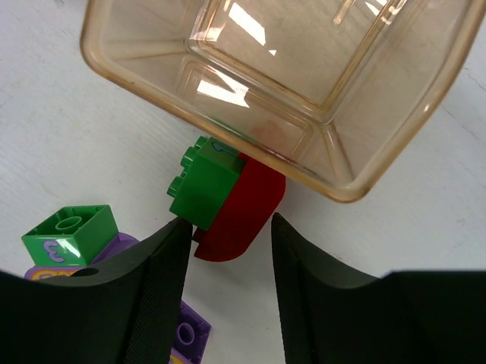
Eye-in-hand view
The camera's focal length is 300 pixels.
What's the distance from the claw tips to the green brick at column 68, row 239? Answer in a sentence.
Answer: The green brick at column 68, row 239 is located 81 mm from the end effector's fingertips.
